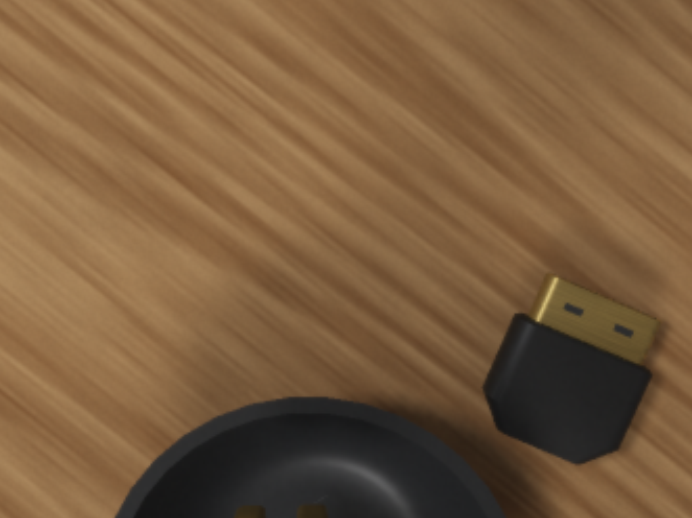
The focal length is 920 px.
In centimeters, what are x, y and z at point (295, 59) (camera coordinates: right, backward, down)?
(-1.0, -18.7, -4.1)

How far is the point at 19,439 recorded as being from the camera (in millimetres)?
197

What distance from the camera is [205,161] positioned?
19.0 centimetres

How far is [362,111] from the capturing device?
188 mm

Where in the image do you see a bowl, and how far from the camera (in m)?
(373, 493), 0.192 m

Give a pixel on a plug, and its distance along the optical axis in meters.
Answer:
[571, 372], 0.181 meters

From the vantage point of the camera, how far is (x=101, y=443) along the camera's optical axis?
0.646 ft

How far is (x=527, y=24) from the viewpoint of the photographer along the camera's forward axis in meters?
0.18

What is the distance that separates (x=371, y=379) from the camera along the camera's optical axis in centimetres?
19.4

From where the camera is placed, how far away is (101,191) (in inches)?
7.52

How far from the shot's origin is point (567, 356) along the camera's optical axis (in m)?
0.18
